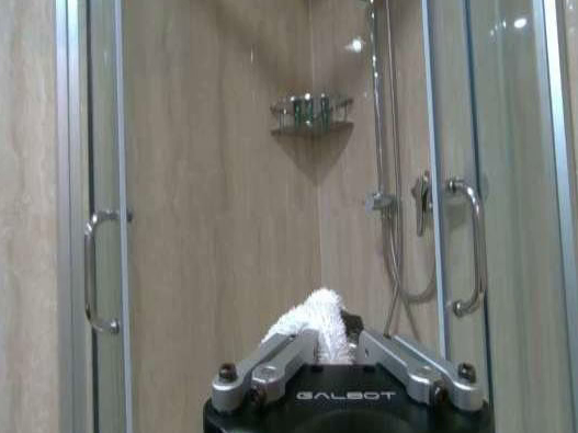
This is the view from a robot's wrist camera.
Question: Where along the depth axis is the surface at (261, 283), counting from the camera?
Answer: ~124.9 centimetres.

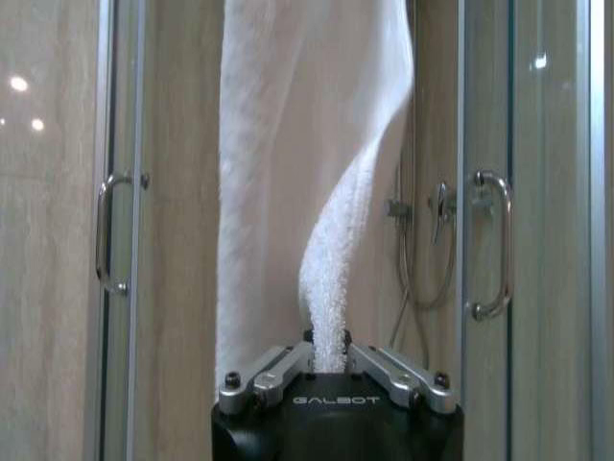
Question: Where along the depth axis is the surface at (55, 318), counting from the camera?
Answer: ~78.2 centimetres.

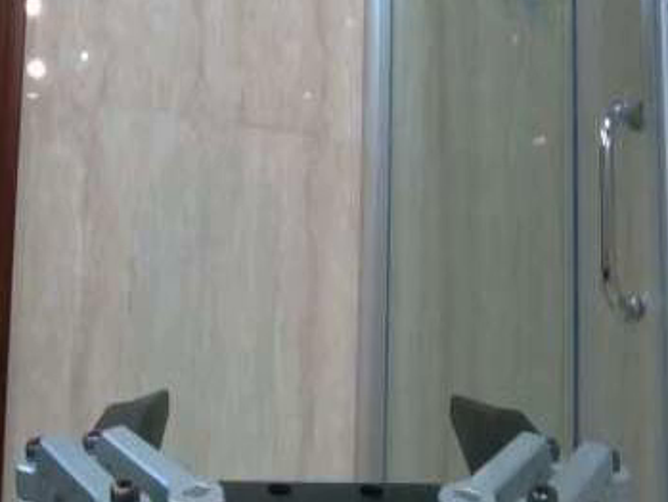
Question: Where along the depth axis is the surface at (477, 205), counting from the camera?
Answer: ~83.6 centimetres.

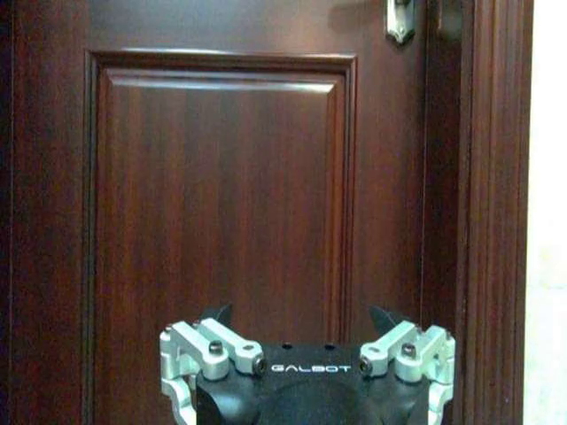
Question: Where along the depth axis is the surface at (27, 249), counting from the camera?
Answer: ~47.3 centimetres.

